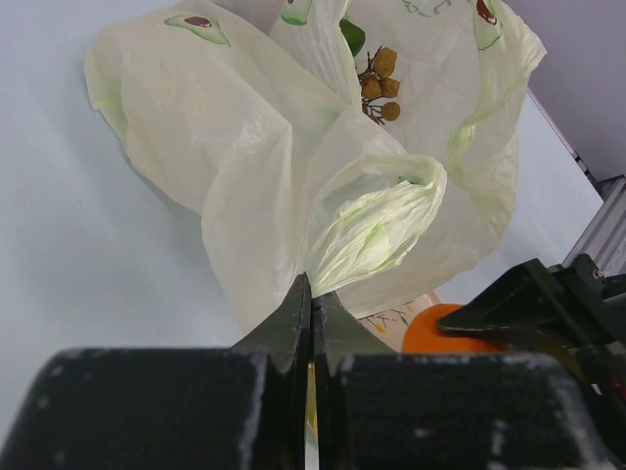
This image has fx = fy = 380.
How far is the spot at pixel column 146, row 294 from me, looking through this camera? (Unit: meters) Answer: Maybe 0.348 m.
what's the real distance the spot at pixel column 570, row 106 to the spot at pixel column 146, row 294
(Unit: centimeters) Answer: Around 72.4 cm.
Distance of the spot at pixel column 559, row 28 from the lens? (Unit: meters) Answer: 0.610 m, roughly.
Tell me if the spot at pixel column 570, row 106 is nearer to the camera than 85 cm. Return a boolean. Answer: True
